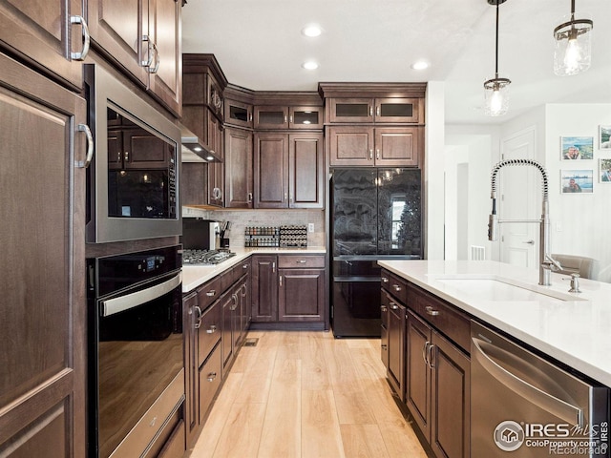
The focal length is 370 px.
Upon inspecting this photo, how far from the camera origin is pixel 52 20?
0.77 meters

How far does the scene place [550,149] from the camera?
4.61 metres

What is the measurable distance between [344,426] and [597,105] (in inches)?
199

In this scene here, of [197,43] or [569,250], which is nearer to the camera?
[197,43]

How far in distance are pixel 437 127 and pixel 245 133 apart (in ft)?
6.72

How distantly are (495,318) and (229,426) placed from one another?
1.65 m

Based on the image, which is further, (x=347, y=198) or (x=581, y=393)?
(x=347, y=198)

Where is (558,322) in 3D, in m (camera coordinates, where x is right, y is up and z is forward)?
(0.72, -0.27, 1.05)

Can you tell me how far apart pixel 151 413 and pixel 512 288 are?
1.66m

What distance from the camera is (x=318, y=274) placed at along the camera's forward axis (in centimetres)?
395

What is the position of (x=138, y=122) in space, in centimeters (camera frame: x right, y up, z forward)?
(-53, 34, 116)

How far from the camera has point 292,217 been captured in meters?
4.55

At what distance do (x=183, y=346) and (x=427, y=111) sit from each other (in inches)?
131

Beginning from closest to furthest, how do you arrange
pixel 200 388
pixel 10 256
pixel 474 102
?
1. pixel 10 256
2. pixel 200 388
3. pixel 474 102

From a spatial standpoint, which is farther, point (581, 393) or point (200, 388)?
point (200, 388)

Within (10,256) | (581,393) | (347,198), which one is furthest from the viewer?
(347,198)

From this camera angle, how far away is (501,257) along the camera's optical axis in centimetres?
553

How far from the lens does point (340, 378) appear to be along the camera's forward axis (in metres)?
2.74

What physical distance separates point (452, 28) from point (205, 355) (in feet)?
9.28

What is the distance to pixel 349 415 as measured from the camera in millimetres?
2213

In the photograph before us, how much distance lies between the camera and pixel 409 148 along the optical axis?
153 inches

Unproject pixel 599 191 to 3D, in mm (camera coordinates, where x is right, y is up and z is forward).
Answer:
(3696, 475, 4629)

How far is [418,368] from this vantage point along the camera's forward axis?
1.87m
